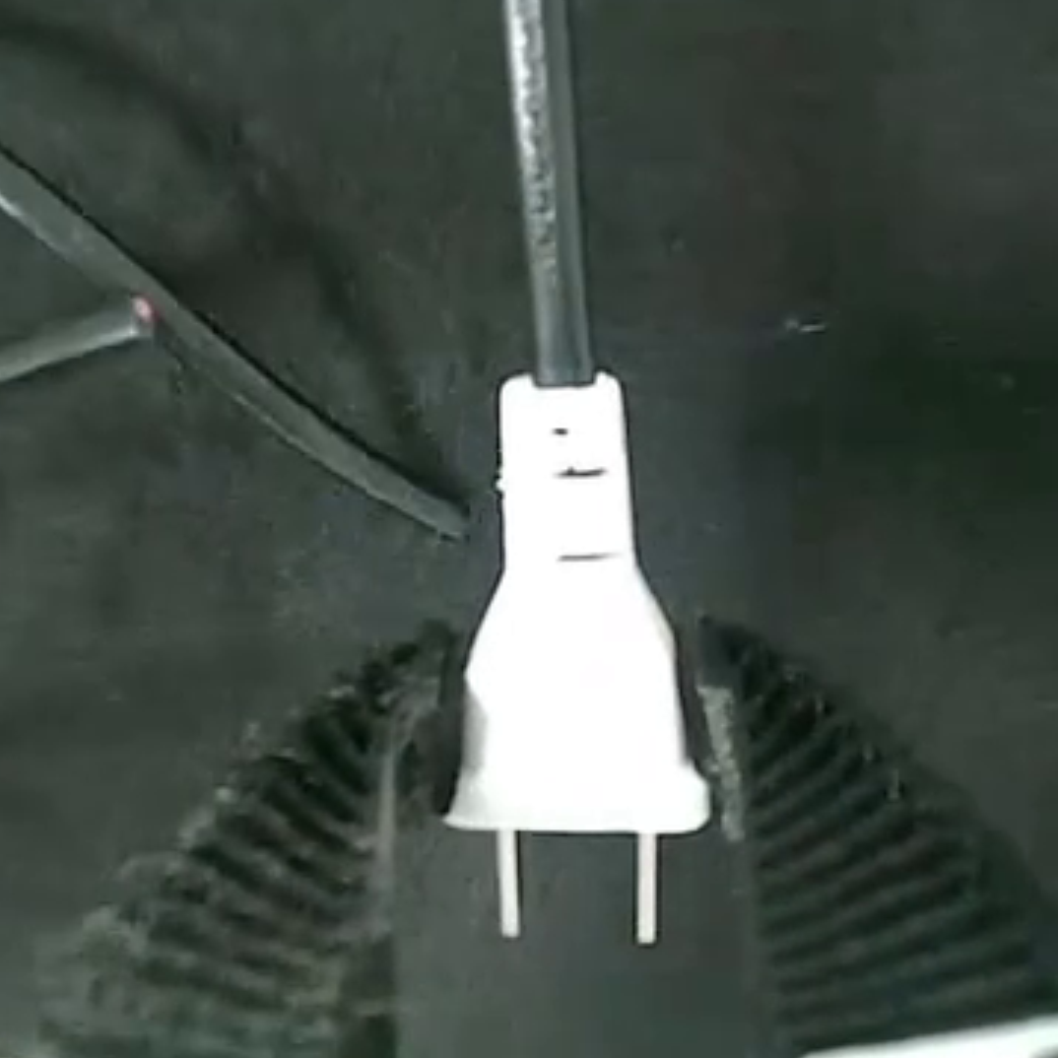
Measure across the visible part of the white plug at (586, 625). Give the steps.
True span ~ 4.3 cm
Edges: (577, 831), (597, 377)
Span in pixels = sqrt((597 - 577)**2 + (831 - 377)**2) = 454 px
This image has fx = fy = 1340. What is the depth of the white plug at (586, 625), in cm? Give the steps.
Distance = focal length * true span / span in pixels = 1340 * 4.3 / 454 = 12.7 cm
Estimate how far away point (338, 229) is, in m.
0.160
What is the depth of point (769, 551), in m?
0.174
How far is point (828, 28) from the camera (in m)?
0.157
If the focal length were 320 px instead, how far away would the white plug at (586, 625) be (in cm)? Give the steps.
Distance = focal length * true span / span in pixels = 320 * 4.3 / 454 = 3.0 cm
